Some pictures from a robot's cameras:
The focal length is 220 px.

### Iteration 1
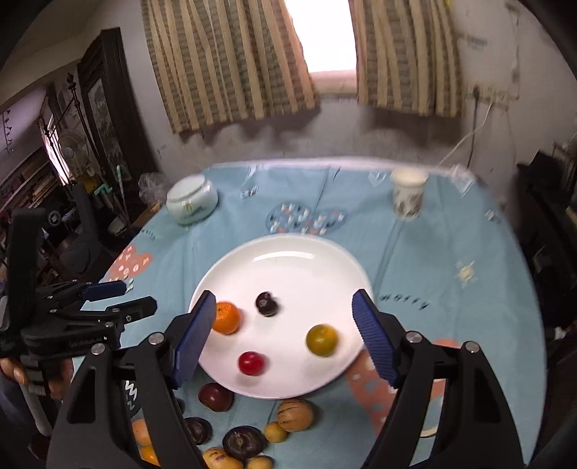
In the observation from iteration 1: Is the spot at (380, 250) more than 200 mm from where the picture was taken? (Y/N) Y

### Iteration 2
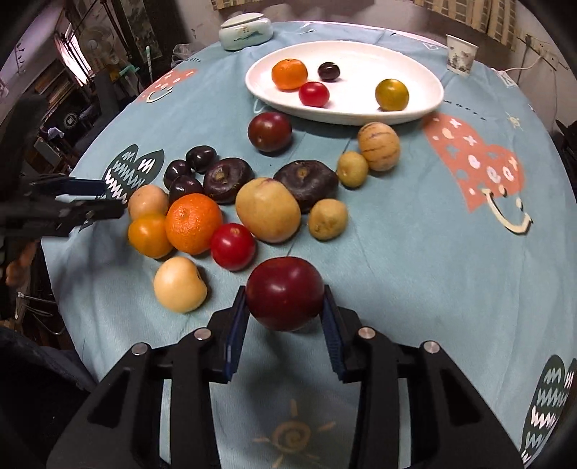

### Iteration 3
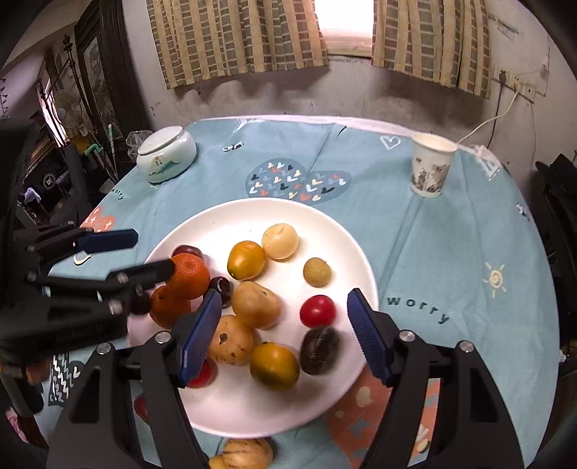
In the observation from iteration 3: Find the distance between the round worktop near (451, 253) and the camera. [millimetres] The depth is 213 mm.
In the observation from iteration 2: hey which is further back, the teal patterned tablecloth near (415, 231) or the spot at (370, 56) The spot at (370, 56), it's more distant.
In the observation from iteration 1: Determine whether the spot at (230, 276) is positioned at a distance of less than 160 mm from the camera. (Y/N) N
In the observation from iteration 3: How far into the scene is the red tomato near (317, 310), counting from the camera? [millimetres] Roughly 174 mm.
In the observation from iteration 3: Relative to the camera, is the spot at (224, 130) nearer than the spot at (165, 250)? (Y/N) N
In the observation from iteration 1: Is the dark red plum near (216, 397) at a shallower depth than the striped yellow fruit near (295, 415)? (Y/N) N
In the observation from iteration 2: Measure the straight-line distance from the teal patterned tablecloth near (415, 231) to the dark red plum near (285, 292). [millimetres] approx 115 mm
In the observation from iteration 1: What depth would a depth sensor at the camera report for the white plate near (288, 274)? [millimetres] Maybe 344 mm.
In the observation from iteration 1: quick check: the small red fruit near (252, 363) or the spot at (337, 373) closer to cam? The spot at (337, 373), I think.
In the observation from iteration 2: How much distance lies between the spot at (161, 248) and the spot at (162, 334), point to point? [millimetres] Somewhere around 68 mm.
